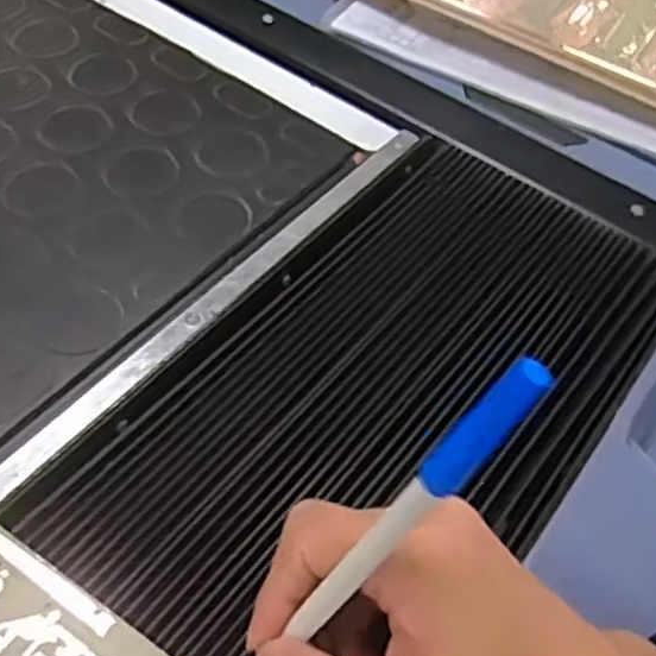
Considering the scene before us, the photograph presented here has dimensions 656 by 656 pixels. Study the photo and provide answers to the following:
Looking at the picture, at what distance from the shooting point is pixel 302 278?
0.433 metres

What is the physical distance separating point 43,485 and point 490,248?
9.75 inches

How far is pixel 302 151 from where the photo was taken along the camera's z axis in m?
0.485

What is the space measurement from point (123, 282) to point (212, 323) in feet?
0.170

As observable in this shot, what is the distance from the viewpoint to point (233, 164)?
1.556 ft

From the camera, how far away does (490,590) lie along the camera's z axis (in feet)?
0.856

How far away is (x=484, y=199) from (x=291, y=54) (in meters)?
0.169

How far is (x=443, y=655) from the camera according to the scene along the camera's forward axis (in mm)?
249

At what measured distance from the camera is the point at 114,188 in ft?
1.500

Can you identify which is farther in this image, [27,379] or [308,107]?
[308,107]

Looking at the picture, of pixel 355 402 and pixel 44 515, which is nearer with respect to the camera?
pixel 44 515

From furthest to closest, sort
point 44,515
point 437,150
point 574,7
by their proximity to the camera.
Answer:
point 574,7 → point 437,150 → point 44,515

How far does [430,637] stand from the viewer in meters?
0.250

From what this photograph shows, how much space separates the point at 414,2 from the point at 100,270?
28.8cm

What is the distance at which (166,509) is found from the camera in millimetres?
358

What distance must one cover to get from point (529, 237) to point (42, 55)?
0.323 meters

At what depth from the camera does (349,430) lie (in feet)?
1.253

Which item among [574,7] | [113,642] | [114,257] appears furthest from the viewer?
[574,7]

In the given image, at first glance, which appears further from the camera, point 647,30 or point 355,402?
point 647,30

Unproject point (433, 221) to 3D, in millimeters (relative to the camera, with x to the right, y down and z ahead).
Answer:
(59, -60, 464)

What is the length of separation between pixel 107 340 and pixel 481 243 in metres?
0.201

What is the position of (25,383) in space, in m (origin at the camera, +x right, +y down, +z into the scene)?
(-0.135, 0.024, 0.389)

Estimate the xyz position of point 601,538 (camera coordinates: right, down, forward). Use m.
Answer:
(0.115, 0.088, 0.354)
